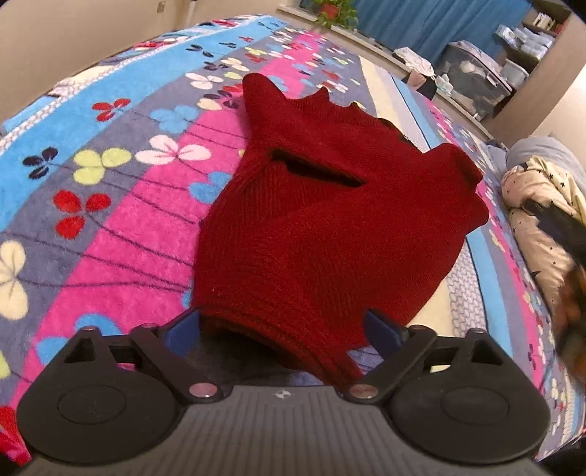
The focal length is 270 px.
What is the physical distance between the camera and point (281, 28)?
0.95 m

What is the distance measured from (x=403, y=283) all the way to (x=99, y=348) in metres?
0.29

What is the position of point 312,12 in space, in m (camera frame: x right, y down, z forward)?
(0.205, -1.712, 1.458)

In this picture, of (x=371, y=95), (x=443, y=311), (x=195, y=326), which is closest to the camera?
(x=195, y=326)

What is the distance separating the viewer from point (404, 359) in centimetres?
7.2

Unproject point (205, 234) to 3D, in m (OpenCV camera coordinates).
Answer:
(-0.069, -0.010, 0.233)

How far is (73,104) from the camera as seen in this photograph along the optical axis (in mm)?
266

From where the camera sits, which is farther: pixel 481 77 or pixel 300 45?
pixel 481 77

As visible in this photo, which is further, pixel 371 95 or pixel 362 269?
pixel 371 95

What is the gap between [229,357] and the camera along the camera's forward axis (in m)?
0.20

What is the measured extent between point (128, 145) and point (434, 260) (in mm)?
421

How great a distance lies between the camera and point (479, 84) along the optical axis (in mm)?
1470

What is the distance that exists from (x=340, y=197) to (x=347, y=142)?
0.565 feet

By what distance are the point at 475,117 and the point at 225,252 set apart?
249.3 cm

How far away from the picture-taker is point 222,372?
0.618 ft

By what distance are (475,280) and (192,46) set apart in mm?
791

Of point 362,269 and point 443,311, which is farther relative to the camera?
point 443,311

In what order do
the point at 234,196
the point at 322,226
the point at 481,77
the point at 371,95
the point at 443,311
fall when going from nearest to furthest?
the point at 322,226
the point at 234,196
the point at 443,311
the point at 371,95
the point at 481,77

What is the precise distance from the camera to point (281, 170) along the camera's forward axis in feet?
1.04

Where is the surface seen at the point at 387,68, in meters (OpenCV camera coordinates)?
(0.756, -1.302, 1.600)

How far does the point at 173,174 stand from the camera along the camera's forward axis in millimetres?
272

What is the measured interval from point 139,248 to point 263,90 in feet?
0.99

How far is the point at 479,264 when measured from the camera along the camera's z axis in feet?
1.46
